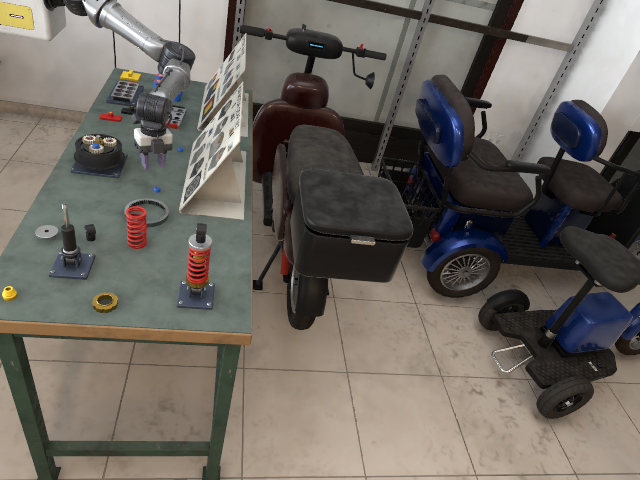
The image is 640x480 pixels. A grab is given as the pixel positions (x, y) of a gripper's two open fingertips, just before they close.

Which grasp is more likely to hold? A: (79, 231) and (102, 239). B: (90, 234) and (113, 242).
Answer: A

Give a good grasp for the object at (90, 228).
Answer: [[76, 233], [103, 238]]

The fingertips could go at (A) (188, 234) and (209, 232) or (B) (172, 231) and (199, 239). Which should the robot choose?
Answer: A

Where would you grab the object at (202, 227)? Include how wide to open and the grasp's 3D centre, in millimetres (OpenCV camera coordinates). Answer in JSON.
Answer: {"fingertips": [[186, 233], [214, 240]], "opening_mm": 64, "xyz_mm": [-264, -6, 1061]}

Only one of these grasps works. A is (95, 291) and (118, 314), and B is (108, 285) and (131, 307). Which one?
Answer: A

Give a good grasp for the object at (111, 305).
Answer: [[86, 305], [123, 300]]

